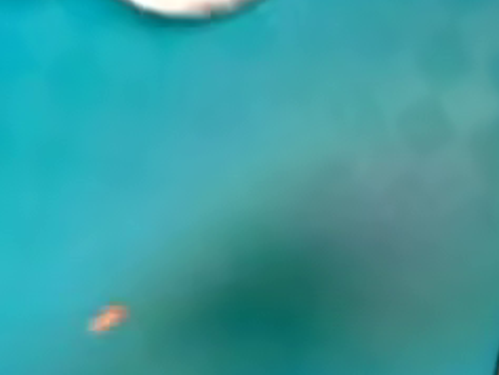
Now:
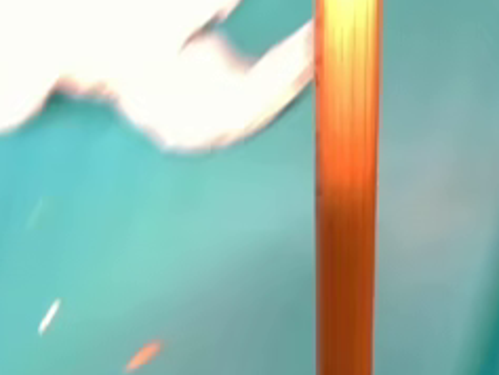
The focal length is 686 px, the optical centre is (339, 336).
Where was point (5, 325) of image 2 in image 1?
out of view
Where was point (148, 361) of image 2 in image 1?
[124, 314]
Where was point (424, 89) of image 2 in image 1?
out of view
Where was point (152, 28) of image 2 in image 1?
out of view
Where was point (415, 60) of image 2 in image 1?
out of view
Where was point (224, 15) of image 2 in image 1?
out of view
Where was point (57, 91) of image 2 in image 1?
out of view
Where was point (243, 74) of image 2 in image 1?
out of view
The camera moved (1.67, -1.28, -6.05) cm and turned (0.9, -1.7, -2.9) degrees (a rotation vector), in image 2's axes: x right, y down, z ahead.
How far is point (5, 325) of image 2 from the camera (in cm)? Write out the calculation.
Match in image 1: out of view, so can't triangulate
Depth ≈ 21.7 cm
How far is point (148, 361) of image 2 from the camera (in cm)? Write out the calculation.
Match in image 1: (124, 314)
Lens distortion: small
Without the rotation = (124, 314) rotated by (-0.9, 1.7, 2.9) degrees = (147, 315)
Parallax in y = 315 - 361 = -46 px
Pixels from centre = 315 - 336 = -21 px
Depth = (focal length * move down - pixels from centre * move ahead) / parallax = (686 * (-1.28) - (-21) * (-6.05)) / (-46) = (-878.08 - 127.05) / (-46) = -1005.13 / (-46) = 21.9 cm
